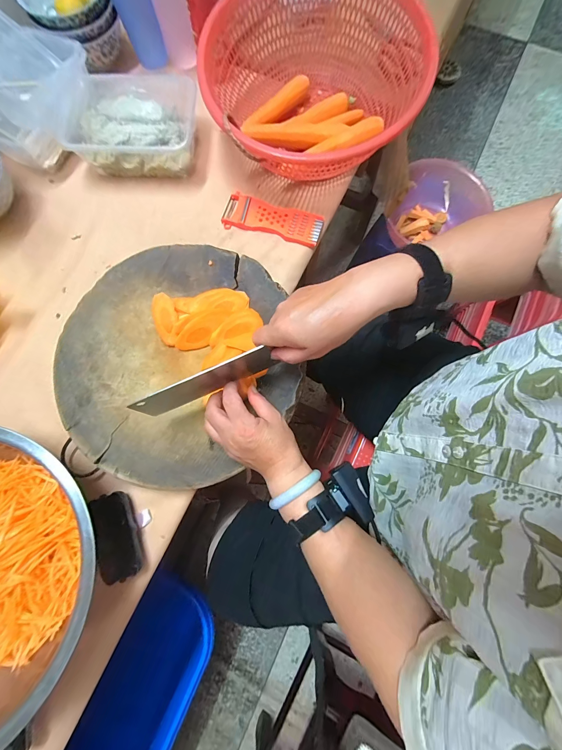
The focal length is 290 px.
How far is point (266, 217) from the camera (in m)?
0.491
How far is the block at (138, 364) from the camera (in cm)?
42.7
